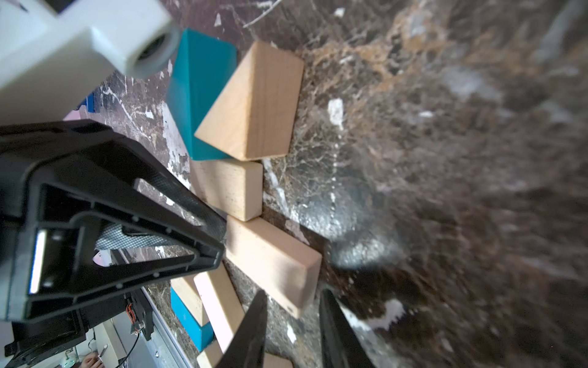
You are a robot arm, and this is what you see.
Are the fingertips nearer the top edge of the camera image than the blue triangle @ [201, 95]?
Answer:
No.
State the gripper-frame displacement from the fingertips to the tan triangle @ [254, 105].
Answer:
Left 1.5 cm, up 7.8 cm, forward 2.0 cm.
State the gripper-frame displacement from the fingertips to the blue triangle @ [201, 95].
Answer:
Left 4.7 cm, up 7.9 cm, forward 5.0 cm.
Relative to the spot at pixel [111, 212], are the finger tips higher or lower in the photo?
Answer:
Lower.
